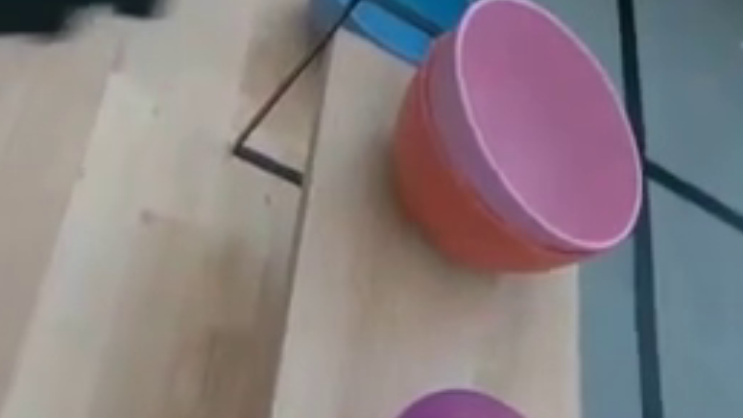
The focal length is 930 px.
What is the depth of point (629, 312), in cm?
222.7
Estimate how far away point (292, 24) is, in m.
0.776
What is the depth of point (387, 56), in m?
0.595
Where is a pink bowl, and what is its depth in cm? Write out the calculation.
Location: (528, 113)
Edges: (456, 30), (627, 233)
Apparent size = sqrt((627 - 456)^2 + (233 - 30)^2) = 265 px
Real size: about 14.6 cm
Distance = focal length * real size / apparent size = 930 * 14.6 / 265 = 51.2 cm
